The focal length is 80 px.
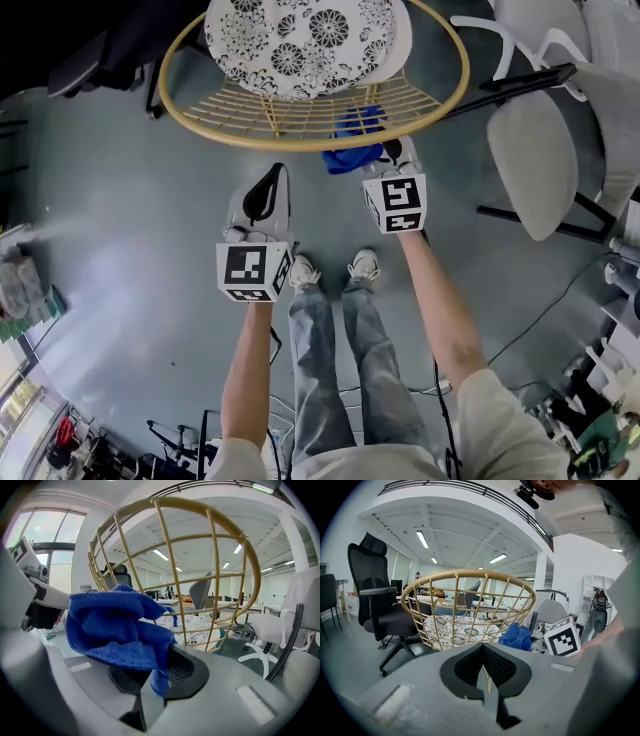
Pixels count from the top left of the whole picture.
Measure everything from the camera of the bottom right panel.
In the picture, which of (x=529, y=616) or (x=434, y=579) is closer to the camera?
(x=434, y=579)

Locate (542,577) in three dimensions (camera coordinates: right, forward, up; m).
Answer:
(1.820, 1.791, 0.869)

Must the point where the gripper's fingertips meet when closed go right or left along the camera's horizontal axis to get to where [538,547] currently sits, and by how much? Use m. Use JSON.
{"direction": "right", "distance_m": 1.643}

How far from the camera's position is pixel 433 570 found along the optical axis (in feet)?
15.13

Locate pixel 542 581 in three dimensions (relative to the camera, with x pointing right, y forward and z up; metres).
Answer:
(1.818, 1.809, 0.765)

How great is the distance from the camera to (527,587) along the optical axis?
143mm

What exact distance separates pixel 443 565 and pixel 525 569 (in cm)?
551.8

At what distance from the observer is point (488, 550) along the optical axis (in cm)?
282.0

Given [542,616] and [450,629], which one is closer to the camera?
[450,629]

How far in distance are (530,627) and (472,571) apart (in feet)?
2.38

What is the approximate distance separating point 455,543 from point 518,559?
2.85 meters

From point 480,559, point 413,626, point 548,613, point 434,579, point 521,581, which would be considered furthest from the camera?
point 480,559

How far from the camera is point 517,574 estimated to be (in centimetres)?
464.2

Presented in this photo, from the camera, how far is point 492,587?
15.138 feet

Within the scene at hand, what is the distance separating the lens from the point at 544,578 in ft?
5.96

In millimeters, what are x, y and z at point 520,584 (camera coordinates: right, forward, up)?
(75, 131, 44)

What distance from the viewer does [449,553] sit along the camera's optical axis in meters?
3.42

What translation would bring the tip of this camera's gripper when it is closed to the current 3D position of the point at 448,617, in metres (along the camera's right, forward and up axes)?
(-0.253, 0.427, -0.022)

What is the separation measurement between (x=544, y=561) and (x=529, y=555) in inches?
38.45

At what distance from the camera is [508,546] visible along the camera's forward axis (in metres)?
2.26

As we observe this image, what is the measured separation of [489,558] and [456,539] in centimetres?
191.5

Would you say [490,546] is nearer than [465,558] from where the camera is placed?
Yes

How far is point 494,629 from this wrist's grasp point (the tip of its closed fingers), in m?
0.36

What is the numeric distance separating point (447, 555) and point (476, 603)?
4.25 metres

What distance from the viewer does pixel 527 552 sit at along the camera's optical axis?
2.23m

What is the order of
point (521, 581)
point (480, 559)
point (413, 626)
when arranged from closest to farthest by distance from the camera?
1. point (521, 581)
2. point (413, 626)
3. point (480, 559)

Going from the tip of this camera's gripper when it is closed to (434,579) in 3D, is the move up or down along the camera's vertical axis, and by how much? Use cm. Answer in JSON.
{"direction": "up", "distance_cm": 9.5}
